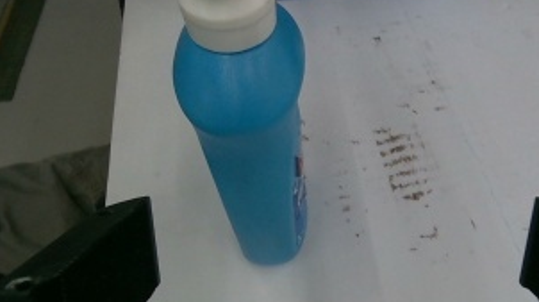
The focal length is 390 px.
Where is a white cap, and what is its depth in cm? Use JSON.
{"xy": [225, 2], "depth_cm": 12.4}
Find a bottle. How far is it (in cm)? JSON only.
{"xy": [238, 50], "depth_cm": 13.4}
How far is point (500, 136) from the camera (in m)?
0.329
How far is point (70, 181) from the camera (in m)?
0.428
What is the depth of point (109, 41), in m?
1.339
